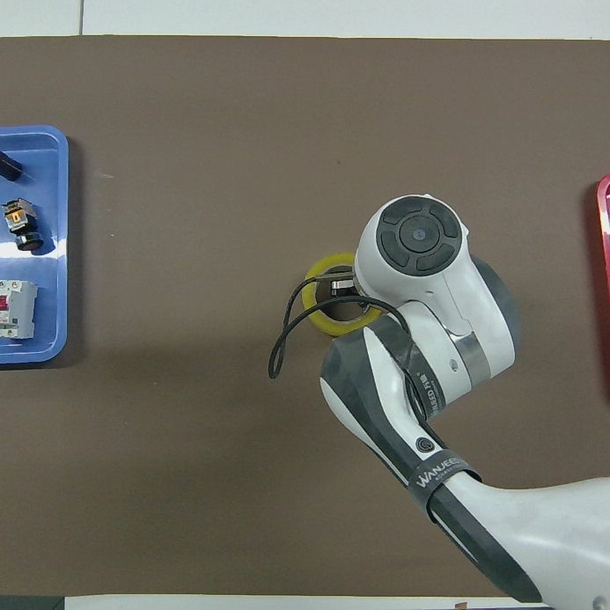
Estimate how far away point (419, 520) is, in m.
0.819
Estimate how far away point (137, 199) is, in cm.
87.6
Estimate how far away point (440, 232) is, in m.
0.479
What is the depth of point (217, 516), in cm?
82.2
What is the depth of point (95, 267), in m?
0.856
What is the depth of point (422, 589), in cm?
81.4
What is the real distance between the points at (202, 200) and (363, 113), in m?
0.269
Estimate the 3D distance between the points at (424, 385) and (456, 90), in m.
0.555
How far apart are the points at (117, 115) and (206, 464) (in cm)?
52.0
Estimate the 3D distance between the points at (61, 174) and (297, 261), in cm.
35.9
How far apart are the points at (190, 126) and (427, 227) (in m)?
0.529
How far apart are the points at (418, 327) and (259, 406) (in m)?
0.399
